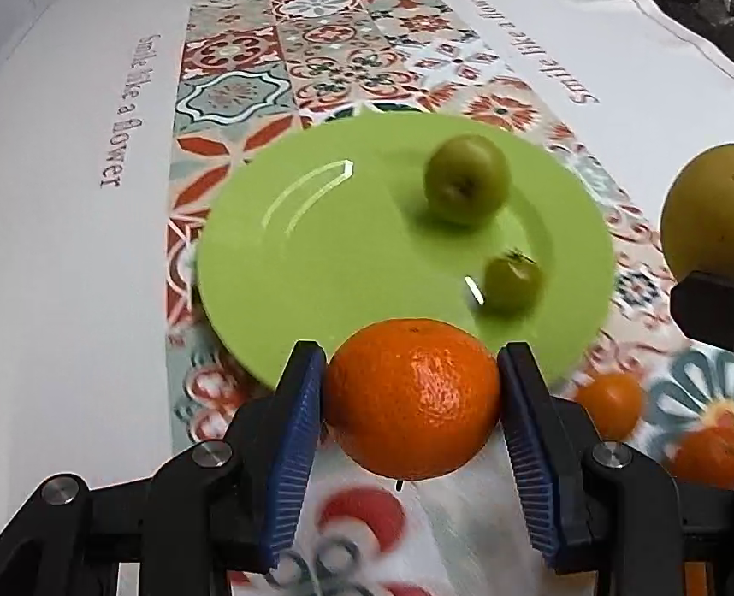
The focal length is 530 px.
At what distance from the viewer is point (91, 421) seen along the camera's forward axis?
230 millimetres

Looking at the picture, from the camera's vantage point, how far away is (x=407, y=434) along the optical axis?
0.105m

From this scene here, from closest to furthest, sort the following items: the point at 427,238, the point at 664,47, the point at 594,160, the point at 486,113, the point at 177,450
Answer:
the point at 177,450, the point at 427,238, the point at 594,160, the point at 486,113, the point at 664,47

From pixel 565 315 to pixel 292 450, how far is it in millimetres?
186

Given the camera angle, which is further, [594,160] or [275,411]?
[594,160]

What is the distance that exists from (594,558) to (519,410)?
0.116 feet

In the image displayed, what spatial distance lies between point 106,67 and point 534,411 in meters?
0.547

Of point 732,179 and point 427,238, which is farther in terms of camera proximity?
point 427,238

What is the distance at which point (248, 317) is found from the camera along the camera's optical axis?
9.67 inches

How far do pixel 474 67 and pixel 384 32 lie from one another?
0.110 m

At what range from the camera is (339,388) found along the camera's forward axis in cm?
11.3

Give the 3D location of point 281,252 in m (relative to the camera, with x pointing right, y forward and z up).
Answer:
(-0.047, 0.284, 0.024)

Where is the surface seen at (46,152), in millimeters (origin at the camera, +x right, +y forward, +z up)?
(-274, 373, 111)

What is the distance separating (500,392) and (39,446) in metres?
0.228

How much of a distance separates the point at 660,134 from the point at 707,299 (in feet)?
1.014

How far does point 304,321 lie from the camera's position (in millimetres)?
254

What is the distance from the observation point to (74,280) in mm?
286

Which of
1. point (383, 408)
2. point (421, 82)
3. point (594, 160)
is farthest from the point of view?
point (421, 82)

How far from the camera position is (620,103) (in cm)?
38.6

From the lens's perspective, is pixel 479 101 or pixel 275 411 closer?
pixel 275 411

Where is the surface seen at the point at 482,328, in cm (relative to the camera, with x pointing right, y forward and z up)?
(5.5, 25.0, -1.5)

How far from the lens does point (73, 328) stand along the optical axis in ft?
0.867

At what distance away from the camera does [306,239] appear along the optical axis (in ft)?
0.955
